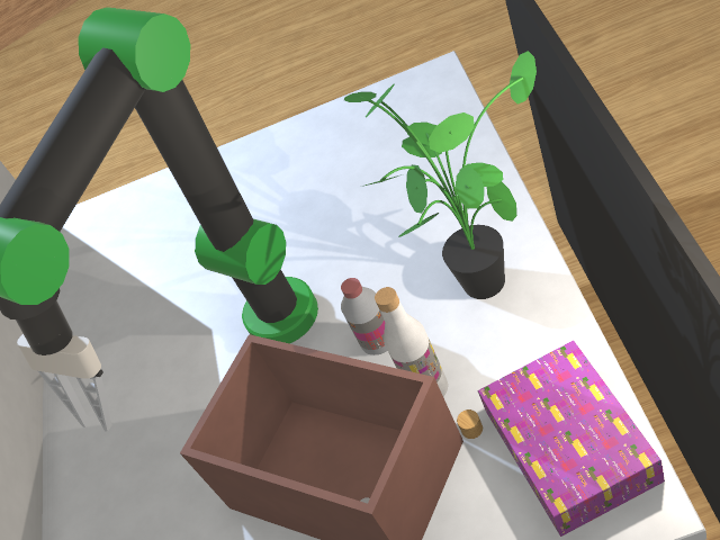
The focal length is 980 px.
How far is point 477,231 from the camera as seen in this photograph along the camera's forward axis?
1.519 meters

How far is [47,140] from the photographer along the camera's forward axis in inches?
45.79

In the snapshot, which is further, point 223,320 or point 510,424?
point 223,320

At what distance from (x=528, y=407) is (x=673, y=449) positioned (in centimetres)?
74.9

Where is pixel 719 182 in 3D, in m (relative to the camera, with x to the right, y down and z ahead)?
(0.856, -0.208, 2.323)

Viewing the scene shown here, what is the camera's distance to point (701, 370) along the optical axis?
1480mm

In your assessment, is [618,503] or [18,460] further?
[18,460]

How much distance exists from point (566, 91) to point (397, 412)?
0.655 metres

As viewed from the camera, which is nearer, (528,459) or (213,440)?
(528,459)

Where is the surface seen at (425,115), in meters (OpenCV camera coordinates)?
(0.126, -0.295, 1.861)

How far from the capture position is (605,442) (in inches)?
49.56

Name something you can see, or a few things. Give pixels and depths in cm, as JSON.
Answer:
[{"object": "bottle", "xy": [407, 339], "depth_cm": 133.9}, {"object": "cylinder", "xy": [469, 424], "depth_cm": 137.3}, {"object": "box", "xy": [570, 438], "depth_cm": 127.8}]

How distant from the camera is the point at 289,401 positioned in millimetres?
1519

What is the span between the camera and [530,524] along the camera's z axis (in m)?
1.284

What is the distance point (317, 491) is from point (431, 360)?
0.274m

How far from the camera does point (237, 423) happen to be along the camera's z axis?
140.7 cm

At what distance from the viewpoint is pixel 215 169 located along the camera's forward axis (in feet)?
4.494

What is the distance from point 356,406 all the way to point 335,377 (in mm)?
78
